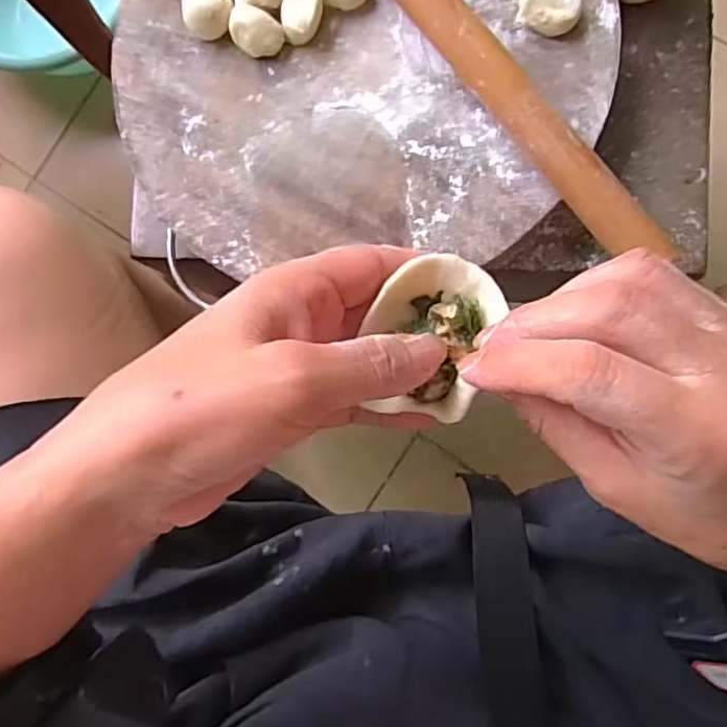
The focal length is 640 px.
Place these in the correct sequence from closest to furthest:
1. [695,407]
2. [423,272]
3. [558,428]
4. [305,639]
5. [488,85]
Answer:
[695,407], [558,428], [423,272], [488,85], [305,639]

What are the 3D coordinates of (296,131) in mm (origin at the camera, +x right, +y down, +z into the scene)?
(-37, -131, 362)

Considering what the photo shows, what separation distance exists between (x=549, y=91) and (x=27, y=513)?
323 mm

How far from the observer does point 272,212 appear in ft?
1.184

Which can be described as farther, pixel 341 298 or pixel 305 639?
pixel 305 639

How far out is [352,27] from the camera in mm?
364

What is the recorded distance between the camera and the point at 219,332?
191 millimetres

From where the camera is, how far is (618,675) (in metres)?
0.336

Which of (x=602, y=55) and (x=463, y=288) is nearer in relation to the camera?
(x=463, y=288)

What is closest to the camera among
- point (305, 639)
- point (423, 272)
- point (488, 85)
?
point (423, 272)

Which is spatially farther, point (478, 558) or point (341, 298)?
point (478, 558)

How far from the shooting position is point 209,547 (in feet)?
1.232

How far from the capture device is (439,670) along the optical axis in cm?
33.7

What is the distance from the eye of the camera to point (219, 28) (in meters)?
0.358

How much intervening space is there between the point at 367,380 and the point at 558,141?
0.650 ft

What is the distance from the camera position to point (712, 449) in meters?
0.172

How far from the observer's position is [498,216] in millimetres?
348

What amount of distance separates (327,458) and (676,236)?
525mm

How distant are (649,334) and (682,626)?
0.159 metres

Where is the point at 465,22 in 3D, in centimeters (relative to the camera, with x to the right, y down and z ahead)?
(5.3, -17.6, 32.9)

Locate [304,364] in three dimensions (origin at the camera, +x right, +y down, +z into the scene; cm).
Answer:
(-1.6, 0.0, 18.1)

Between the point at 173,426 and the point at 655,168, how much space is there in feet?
1.072

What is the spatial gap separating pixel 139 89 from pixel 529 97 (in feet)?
0.723
